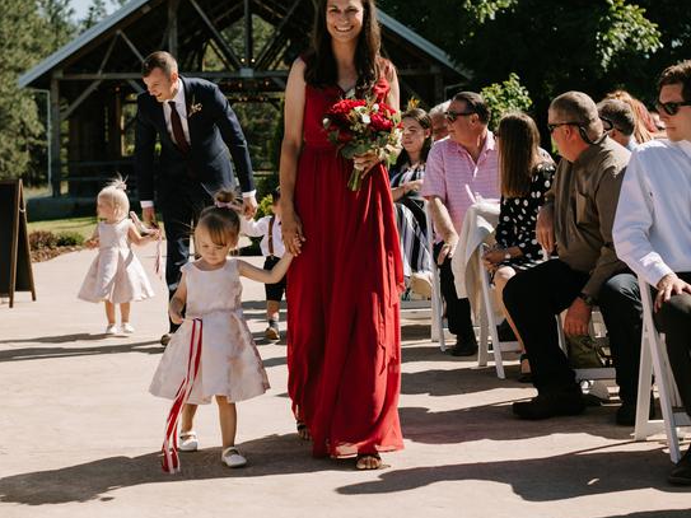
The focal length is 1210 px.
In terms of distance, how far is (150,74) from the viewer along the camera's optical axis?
9119mm

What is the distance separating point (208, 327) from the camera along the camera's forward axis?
5.88 m

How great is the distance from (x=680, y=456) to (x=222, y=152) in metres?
4.74

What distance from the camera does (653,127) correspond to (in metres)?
9.44

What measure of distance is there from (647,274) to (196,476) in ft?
7.56

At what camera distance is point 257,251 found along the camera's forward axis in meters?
20.0

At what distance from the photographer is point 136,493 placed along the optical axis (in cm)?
526

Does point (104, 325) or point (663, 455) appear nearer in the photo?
point (663, 455)

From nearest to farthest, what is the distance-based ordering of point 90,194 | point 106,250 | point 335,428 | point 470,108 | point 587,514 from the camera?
point 587,514
point 335,428
point 470,108
point 106,250
point 90,194

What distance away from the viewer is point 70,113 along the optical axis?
31.1m

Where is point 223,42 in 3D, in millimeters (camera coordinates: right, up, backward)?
(-3009, 5335, -29625)

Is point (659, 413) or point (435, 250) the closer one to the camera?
point (659, 413)

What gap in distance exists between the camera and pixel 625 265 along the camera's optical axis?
22.0ft

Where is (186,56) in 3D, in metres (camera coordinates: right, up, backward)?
(-5.81, 7.40, -43.88)

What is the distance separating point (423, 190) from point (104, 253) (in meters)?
3.24

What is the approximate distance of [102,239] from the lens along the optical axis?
10836mm

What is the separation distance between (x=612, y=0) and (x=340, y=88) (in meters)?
19.8

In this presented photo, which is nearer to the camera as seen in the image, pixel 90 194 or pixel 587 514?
pixel 587 514

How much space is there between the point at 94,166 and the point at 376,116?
96.1ft

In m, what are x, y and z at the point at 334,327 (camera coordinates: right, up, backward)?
(-0.06, -0.33, -5.90)

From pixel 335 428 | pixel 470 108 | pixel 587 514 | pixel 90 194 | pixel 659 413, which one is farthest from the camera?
pixel 90 194

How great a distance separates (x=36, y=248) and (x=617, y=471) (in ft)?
52.9

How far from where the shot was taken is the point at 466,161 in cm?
899
